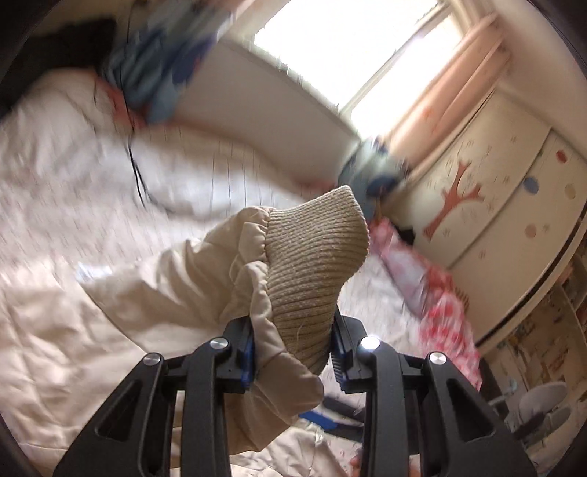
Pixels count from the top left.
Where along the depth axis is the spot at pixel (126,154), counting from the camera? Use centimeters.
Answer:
41.6 centimeters
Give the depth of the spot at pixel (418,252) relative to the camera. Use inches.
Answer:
58.2 inches
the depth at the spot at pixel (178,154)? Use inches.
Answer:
23.4 inches
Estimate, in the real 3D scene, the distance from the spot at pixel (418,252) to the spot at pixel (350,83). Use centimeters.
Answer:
122.0 centimeters
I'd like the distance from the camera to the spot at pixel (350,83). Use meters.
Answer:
0.949 meters
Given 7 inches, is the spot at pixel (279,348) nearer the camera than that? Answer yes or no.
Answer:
Yes
